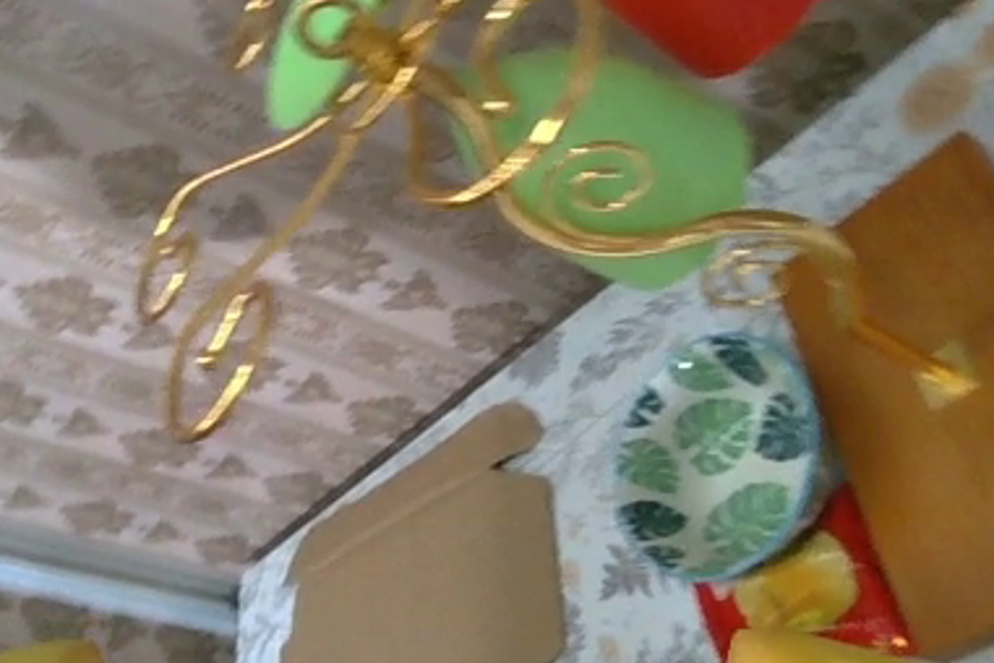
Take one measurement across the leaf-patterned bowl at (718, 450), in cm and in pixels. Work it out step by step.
Physical size ~ 12.0 cm
Edge pixels: (718, 335), (718, 580)
Apparent size = 580 - 335 = 245 px
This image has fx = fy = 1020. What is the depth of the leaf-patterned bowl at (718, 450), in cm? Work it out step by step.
Distance from the camera = focal length * physical size / apparent size = 1020 * 12.0 / 245 = 50.0 cm
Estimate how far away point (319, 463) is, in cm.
89.0
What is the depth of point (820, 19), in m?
0.548
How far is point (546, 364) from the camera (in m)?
0.718
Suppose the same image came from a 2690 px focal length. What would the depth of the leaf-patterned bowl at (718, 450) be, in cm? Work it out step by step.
Distance from the camera = focal length * physical size / apparent size = 2690 * 12.0 / 245 = 131.8 cm
